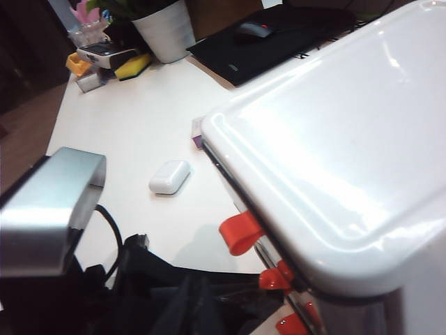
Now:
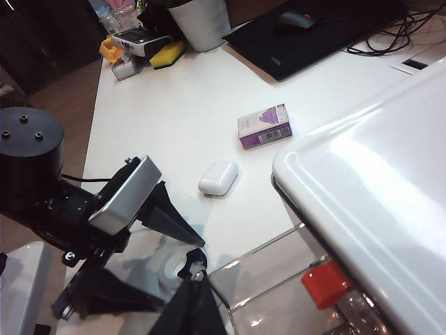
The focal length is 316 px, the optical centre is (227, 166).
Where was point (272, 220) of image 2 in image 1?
[218, 213]
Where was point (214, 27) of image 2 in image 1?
[178, 38]
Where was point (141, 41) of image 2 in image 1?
[107, 53]
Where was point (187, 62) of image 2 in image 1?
[152, 73]
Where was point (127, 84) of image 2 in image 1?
[92, 95]
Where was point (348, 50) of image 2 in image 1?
[301, 56]
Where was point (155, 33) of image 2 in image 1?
[121, 46]
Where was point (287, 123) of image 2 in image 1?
hidden
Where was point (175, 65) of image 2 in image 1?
[140, 77]
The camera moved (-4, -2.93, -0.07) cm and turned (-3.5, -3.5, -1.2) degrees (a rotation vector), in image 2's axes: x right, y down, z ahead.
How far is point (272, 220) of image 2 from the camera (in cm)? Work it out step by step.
In image 1: (218, 213)
Lens distortion: small
Corrected for the turn = (218, 213) rotated by (3.5, 3.5, 1.2) degrees = (237, 193)
Disparity in x = 237 − 272 = -35 px
Pixels from centre = 237 − 227 = 10 px
Depth = (focal length × move right − pixels from centre × move ahead) / disparity = (316 × (-4) − 10 × (-0.07)) / (-35) = (-1264 − (-0.7)) / (-35) = -1263.3 / (-35) = 36.1 cm
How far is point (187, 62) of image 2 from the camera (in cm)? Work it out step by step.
In image 1: (152, 73)
Lens distortion: small
Corrected for the turn = (152, 73) rotated by (3.5, 3.5, 1.2) degrees = (173, 52)
Disparity in x = 173 − 187 = -14 px
Pixels from centre = 173 − 227 = -54 px
Depth = (focal length × move right − pixels from centre × move ahead) / disparity = (316 × (-4) − (-54) × (-0.07)) / (-14) = (-1264 − 3.78) / (-14) = -1267.78 / (-14) = 90.6 cm
